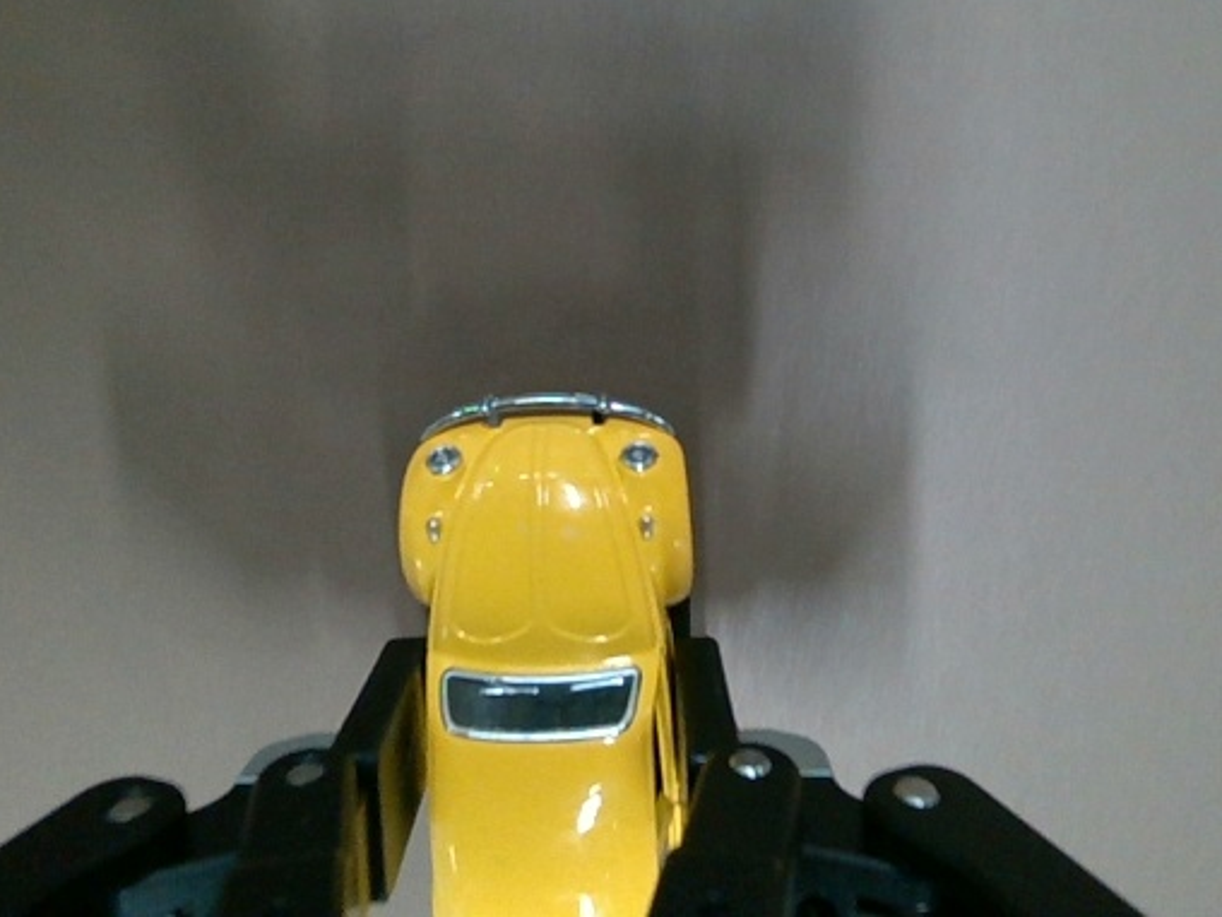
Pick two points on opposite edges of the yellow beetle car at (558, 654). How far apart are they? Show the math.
Physical span ≈ 3.4 cm
Edges: (429, 654), (672, 654)
Apparent span = 672 - 429 = 243 px
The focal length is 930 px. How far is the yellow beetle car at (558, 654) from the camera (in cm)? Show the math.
Depth = focal length × physical span / apparent span = 930 × 3.4 / 243 = 13.0 cm
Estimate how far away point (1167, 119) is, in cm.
15.0
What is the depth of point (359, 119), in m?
0.155
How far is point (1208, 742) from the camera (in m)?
0.166
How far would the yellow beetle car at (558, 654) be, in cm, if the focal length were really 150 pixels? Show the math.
Depth = focal length × physical span / apparent span = 150 × 3.4 / 243 = 2.1 cm
